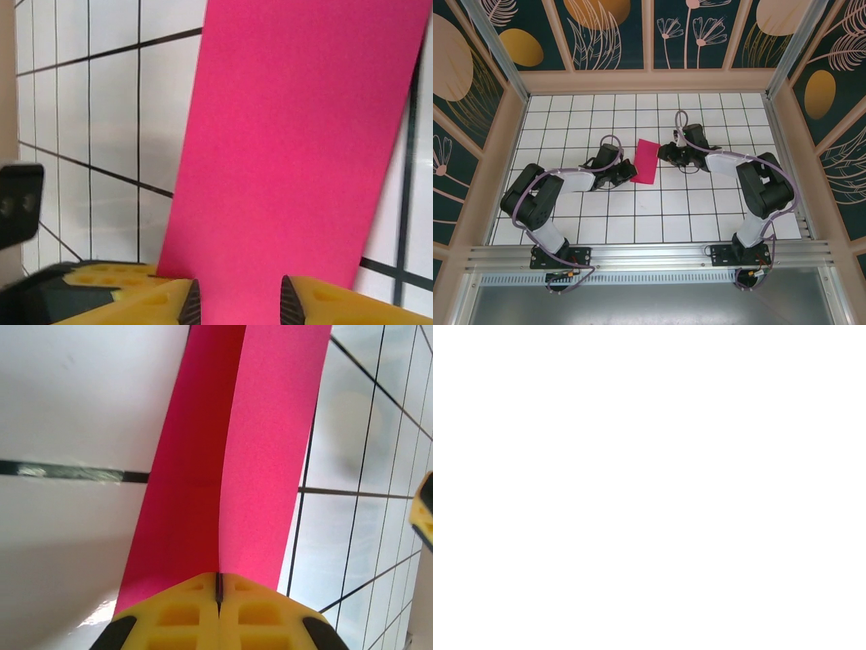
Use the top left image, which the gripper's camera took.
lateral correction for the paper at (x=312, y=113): right
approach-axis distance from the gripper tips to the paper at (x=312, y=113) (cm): 8.2
